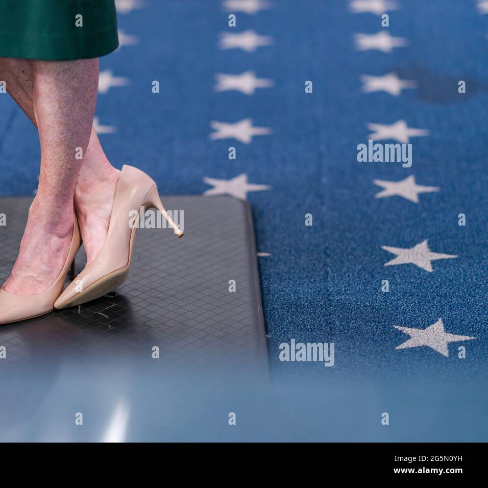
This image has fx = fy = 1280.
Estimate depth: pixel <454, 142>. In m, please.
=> Approximately 2.58 m
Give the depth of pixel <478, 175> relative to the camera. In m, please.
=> Approximately 2.42 m
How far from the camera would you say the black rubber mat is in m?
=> Approximately 1.91 m
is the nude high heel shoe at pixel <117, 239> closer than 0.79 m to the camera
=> No
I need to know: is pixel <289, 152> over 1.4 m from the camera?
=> Yes
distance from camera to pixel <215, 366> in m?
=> Approximately 1.79 m
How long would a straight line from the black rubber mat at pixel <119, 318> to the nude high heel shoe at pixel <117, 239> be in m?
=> Approximately 0.12 m
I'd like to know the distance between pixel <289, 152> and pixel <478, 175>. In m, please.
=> Approximately 0.38 m
